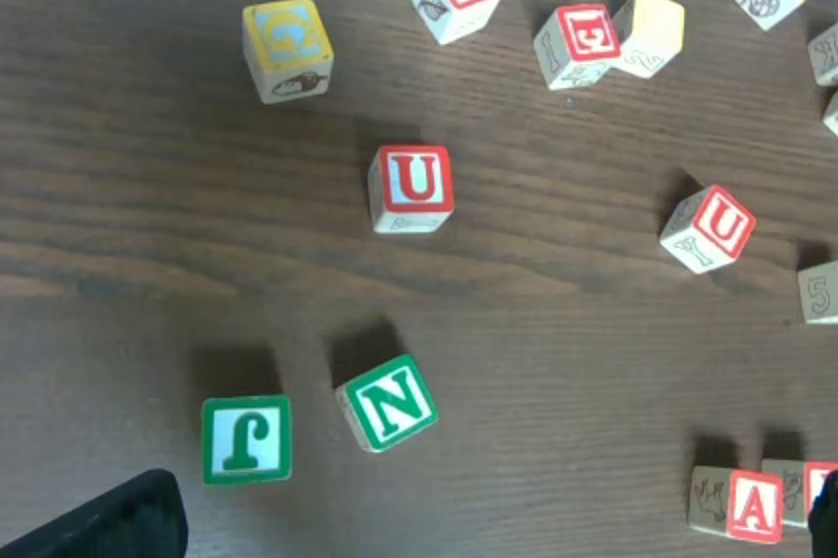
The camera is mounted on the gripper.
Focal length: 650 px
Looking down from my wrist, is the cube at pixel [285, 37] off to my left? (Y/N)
Y
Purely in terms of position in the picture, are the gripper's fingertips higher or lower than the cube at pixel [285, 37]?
lower
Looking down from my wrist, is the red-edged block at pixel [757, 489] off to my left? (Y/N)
N
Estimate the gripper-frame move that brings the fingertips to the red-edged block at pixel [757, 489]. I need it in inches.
4.9 to the right, then 5.8 down, then 6.2 forward
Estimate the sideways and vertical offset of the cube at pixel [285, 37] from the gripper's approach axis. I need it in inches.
3.4 to the left, then 1.7 up
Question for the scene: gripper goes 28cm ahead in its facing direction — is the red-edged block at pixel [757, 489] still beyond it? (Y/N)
N
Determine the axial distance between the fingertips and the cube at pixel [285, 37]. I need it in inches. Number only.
8.5
